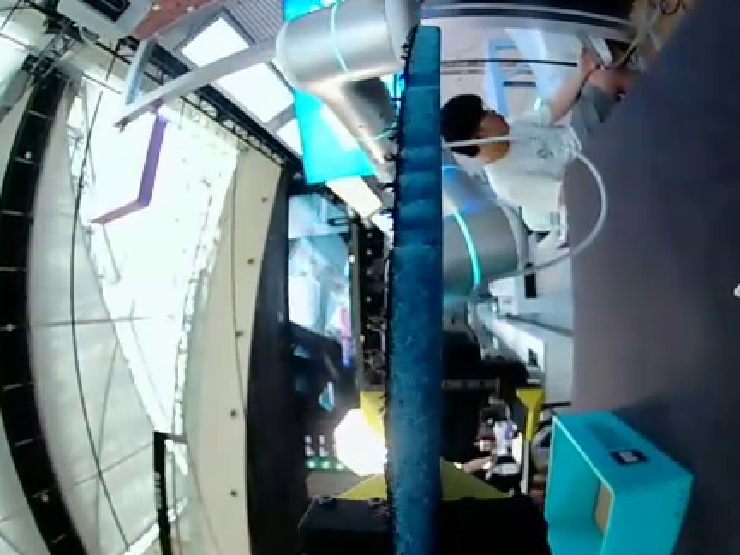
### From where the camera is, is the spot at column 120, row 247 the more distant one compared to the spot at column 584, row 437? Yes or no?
yes

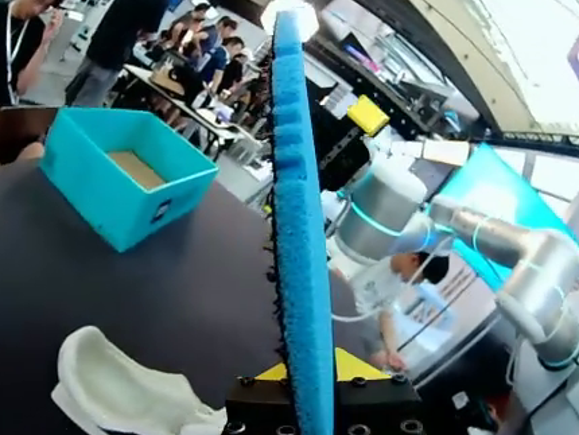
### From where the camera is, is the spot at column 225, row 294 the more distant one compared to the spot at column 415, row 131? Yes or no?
no

